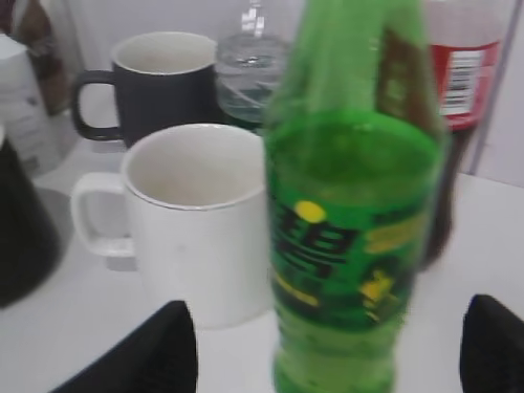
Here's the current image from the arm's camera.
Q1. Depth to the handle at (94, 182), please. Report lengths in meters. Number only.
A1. 0.270

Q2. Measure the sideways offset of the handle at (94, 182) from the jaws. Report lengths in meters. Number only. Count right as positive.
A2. -0.121

